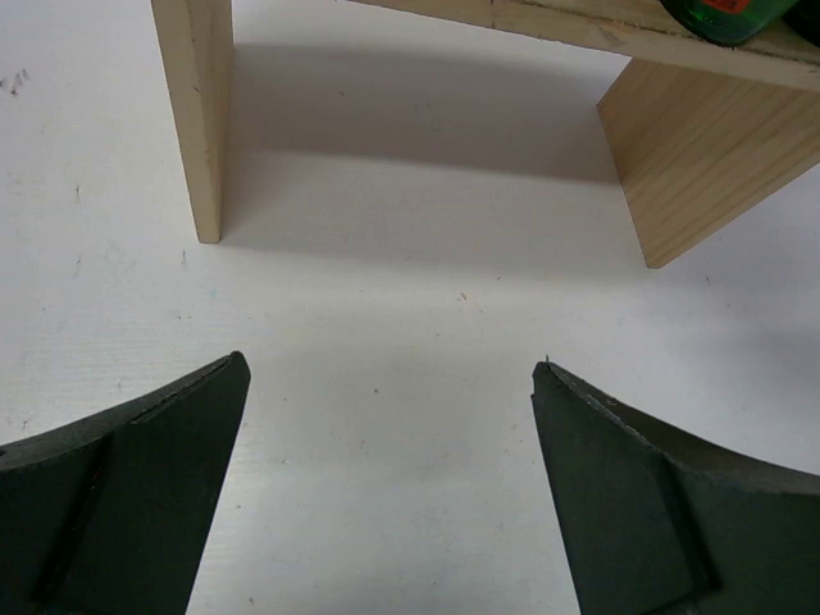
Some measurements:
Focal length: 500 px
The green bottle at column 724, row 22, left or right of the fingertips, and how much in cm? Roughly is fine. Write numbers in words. Right by fifteen centimetres
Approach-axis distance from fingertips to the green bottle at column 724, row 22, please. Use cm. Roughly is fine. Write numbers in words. Seventeen centimetres
